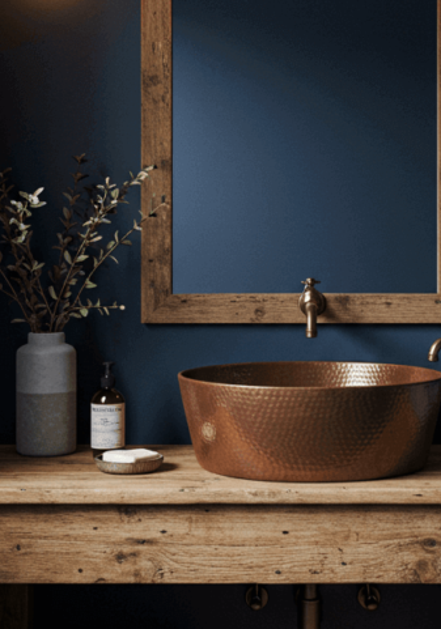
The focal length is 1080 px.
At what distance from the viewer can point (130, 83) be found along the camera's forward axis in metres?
2.35

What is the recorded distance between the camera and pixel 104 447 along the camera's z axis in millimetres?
2196

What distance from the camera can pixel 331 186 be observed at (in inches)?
91.2

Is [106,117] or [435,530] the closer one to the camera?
[435,530]

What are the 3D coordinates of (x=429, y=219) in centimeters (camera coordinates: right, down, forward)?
(46, -21, 231)

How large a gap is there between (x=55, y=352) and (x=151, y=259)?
0.97 ft

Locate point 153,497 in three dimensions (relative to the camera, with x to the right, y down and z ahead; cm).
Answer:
(-11, 31, 189)

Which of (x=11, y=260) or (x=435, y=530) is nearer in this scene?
(x=435, y=530)

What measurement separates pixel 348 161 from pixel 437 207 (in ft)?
0.71

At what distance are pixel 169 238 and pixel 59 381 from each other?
0.39 meters

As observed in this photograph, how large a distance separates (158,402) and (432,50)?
97 centimetres

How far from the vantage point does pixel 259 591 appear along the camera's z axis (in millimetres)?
2303

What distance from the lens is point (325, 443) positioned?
1883 mm

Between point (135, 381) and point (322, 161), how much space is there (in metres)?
0.63

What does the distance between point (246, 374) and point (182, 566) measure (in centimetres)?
48

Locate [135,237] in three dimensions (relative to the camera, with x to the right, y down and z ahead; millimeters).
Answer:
(-185, -170, 2365)

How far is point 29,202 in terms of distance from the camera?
7.26 ft

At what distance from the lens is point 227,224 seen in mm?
2341

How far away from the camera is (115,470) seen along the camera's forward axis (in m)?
2.01

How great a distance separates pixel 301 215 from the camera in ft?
7.63
